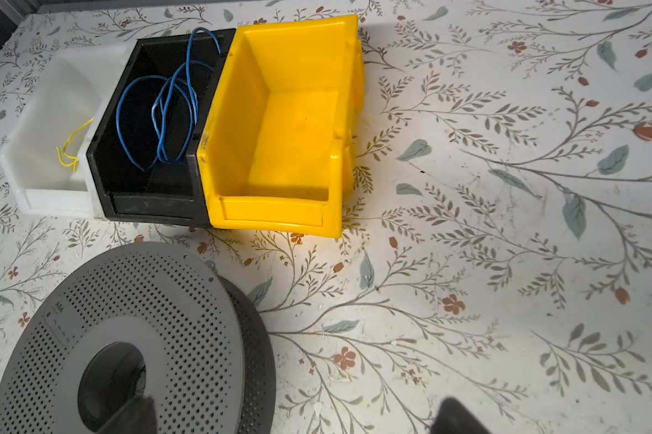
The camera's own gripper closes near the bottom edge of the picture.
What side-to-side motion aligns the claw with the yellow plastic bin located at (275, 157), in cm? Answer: 1.6 to the left
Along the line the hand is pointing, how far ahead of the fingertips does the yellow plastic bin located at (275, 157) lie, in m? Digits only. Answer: 0.300
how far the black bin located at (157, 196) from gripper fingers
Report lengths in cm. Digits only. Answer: 28.9
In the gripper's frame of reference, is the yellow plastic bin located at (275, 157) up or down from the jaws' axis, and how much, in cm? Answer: 4.0 down
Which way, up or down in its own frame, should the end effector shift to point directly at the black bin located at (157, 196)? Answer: down
